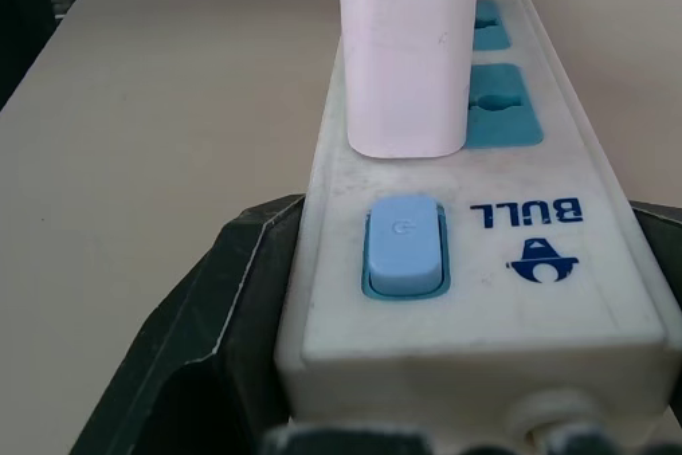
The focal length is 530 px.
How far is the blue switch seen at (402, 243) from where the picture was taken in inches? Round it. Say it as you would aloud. three inches
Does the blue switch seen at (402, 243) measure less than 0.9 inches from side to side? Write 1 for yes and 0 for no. 1
